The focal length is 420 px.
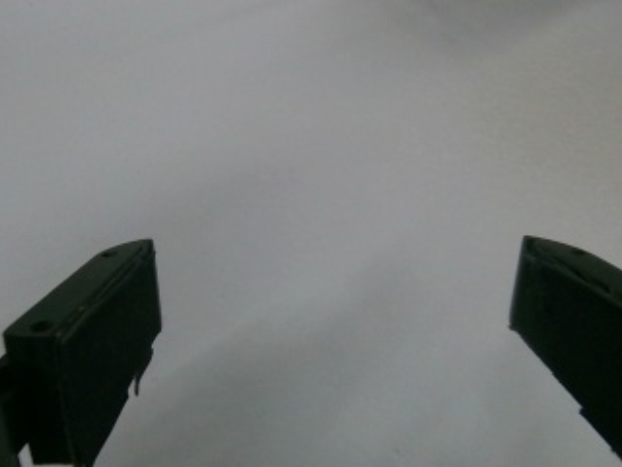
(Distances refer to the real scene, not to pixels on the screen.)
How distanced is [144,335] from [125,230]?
82mm

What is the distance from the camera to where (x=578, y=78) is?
0.242 m

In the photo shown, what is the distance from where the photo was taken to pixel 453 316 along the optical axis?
0.481 feet

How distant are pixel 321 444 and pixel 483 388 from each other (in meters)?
0.054

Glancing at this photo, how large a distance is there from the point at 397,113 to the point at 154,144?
11.6 centimetres

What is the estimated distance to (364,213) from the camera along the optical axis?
0.557ft

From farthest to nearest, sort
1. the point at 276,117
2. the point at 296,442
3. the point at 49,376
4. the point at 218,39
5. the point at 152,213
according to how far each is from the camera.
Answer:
the point at 218,39 > the point at 276,117 > the point at 152,213 > the point at 296,442 > the point at 49,376

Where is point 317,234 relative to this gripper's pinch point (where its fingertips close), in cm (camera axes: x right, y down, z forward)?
(-0.2, -0.7, 4.8)

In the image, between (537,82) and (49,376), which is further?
(537,82)

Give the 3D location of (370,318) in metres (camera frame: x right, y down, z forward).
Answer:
(0.020, 0.028, 0.143)

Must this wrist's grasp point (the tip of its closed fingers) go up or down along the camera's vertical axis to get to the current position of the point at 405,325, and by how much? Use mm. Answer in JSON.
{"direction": "down", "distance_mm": 23}

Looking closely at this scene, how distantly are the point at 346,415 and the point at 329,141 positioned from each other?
0.118 m

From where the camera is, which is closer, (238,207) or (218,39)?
(238,207)

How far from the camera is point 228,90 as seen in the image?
0.685 ft

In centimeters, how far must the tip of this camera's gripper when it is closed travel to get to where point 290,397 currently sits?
4.4

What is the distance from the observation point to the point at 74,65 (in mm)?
209

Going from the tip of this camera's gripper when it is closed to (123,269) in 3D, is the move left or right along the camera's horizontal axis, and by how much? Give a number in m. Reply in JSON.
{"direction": "left", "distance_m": 0.039}

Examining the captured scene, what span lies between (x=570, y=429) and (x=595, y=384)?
0.068 meters

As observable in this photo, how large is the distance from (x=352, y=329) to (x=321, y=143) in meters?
0.090

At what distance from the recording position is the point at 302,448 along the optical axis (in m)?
0.117

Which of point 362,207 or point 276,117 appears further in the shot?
point 276,117

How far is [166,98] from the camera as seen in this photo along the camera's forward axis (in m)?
0.200

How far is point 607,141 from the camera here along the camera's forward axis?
211 millimetres

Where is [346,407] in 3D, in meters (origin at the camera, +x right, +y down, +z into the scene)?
(0.010, 0.052, 0.125)

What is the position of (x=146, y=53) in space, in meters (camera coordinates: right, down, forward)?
(-0.088, -0.096, 0.221)

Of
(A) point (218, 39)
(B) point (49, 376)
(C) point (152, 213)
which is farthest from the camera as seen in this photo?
(A) point (218, 39)

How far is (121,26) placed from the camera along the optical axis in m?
0.234
